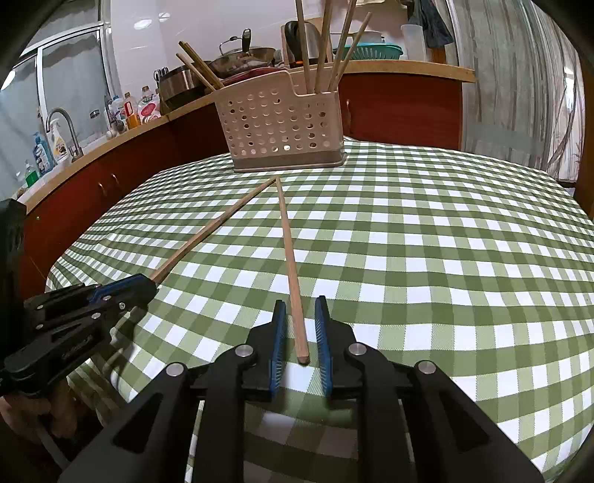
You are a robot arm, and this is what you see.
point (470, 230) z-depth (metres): 0.15
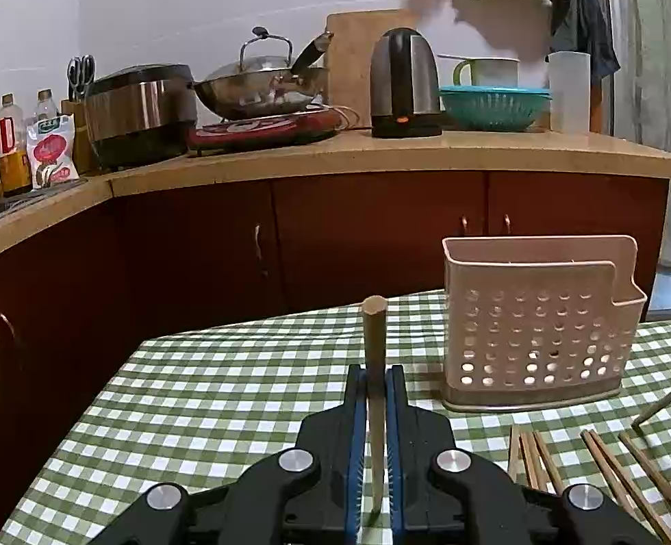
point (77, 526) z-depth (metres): 0.25
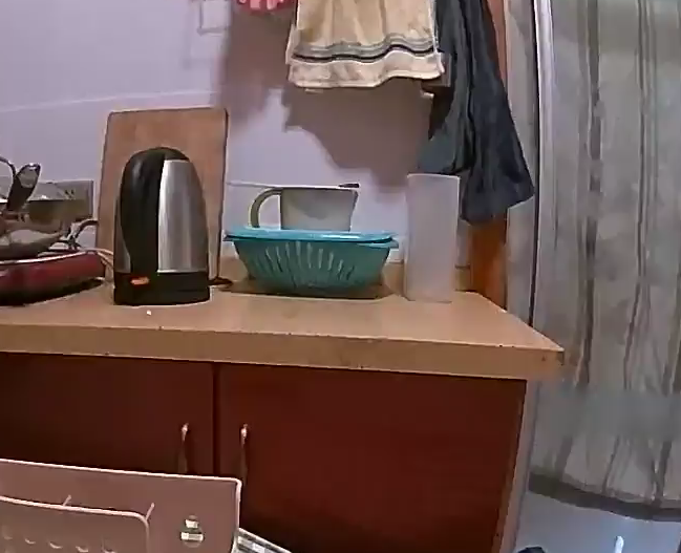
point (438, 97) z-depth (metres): 1.22
